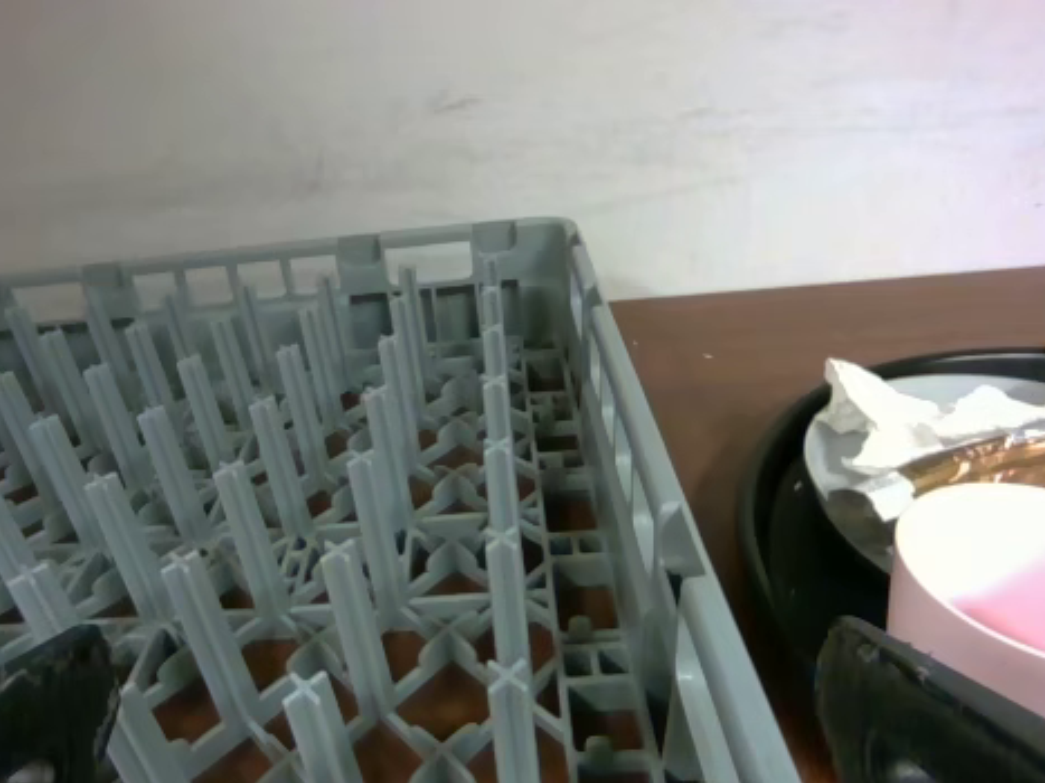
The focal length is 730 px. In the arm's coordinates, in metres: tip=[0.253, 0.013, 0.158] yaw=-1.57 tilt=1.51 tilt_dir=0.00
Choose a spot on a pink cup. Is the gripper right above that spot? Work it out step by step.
Pink cup: pixel (1039, 580)
Where the gripper would land: below the picture
Gap right in the picture ≈ 0.174 m
Gap up in the picture ≈ 0.107 m
Picture right, in the arm's axes = (cos(yaw), sin(yaw)) = (cos(-1.57), sin(-1.57)) = (0.001, -1.000)
Picture up, in the arm's axes = (-sin(yaw), cos(yaw)) = (1.000, 0.001)
Move = gap right * picture right + gap up * picture up = 0.174 * (0.001, -1.000) + 0.107 * (1.000, 0.001) = (0.107, -0.174) m
Target = tip + move = (0.253, 0.013) + (0.107, -0.174) = (0.360, -0.161) m
Length of the move = sqrt(0.107^2 + (-0.174)^2) = 0.204 m
Lined up (within 0.02 m)? 0.204 >= 0.02, so no
